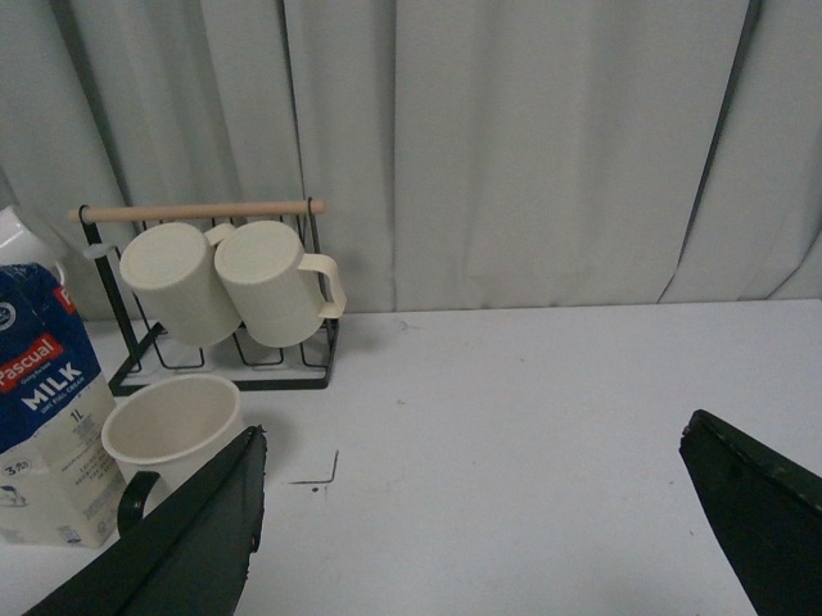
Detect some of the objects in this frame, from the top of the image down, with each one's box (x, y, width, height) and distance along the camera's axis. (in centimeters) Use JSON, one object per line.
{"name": "black wire dish rack", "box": [71, 198, 268, 199], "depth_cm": 55.1}
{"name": "white mug", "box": [0, 205, 66, 80], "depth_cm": 48.4}
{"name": "white mug", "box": [209, 221, 138, 127], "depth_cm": 42.7}
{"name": "white mug", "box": [119, 222, 122, 124], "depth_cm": 42.9}
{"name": "milk carton", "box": [0, 264, 125, 283], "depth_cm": 33.9}
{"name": "white mug", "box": [101, 375, 144, 127], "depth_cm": 40.8}

